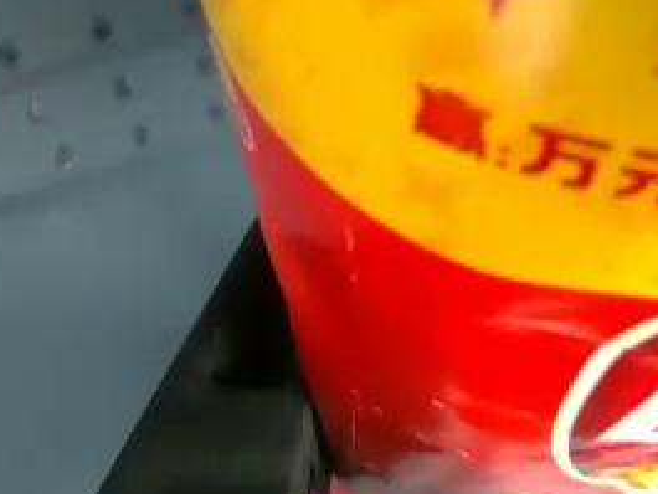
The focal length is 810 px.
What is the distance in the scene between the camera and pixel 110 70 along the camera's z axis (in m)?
0.213

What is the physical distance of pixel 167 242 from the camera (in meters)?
0.250

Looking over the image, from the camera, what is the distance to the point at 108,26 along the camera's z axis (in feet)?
0.665

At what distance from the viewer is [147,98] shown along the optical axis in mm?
227

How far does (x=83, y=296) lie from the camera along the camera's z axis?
0.243 meters

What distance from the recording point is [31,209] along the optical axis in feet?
0.787

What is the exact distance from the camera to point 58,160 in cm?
23.0

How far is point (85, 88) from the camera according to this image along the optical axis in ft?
0.705
